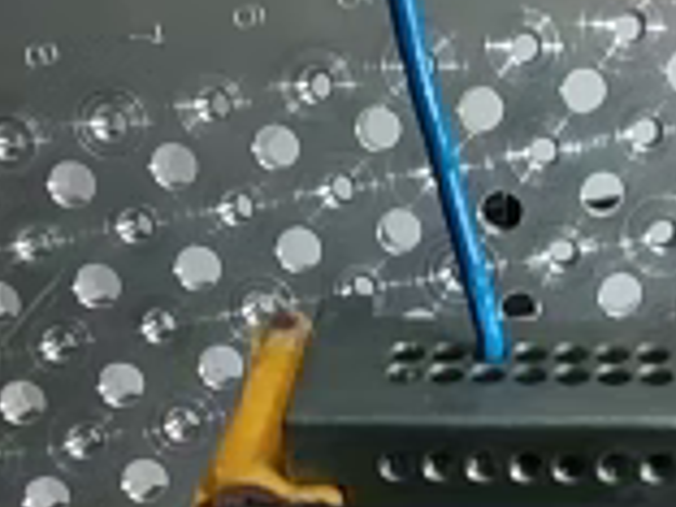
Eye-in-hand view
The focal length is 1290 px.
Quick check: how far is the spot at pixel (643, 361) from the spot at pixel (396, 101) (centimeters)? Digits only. 14
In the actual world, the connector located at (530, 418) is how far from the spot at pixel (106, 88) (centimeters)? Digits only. 17
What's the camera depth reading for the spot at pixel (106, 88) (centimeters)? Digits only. 26
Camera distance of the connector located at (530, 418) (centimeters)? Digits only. 11
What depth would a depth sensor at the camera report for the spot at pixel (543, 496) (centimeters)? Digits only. 11
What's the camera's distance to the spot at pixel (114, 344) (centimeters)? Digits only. 27
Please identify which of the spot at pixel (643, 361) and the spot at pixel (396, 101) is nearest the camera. spot at pixel (643, 361)
